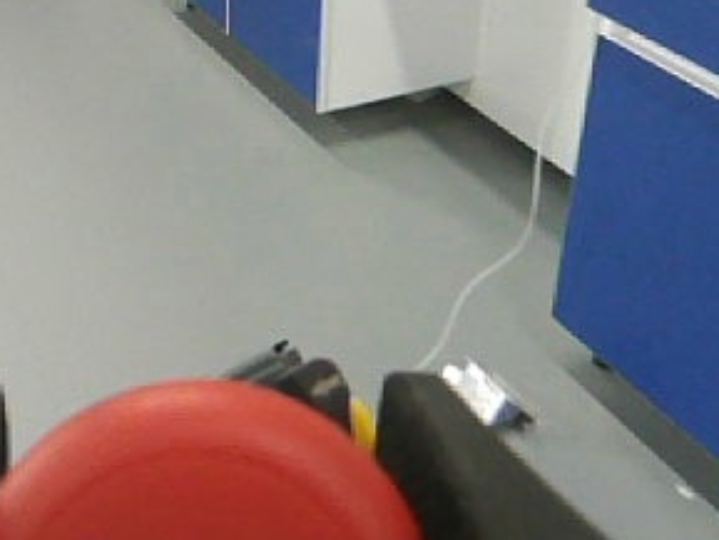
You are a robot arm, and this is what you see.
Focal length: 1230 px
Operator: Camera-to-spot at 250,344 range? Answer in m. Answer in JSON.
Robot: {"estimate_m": 1.78}
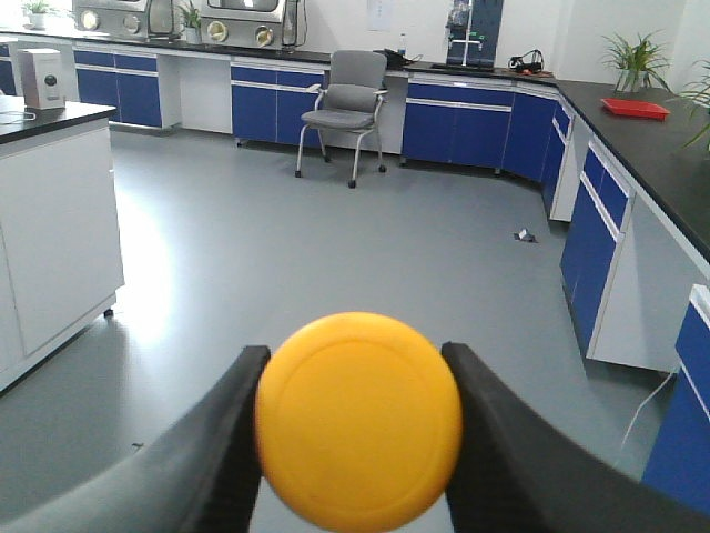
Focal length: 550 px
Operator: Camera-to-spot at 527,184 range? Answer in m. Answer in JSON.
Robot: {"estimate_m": 4.18}
